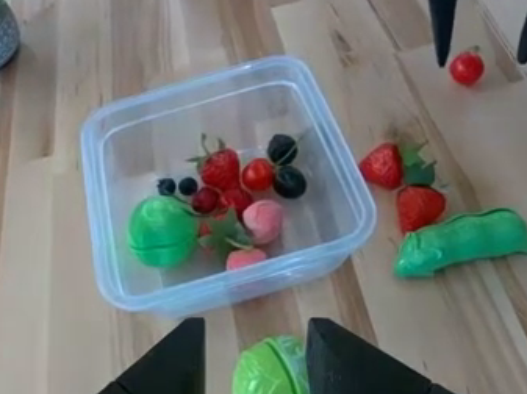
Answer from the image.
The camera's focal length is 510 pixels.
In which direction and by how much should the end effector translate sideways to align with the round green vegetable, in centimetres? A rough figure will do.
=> Right: 2 cm.
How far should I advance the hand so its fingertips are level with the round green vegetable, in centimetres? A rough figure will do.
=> 15 cm.
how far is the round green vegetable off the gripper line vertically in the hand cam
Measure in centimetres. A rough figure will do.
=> Down: 11 cm.
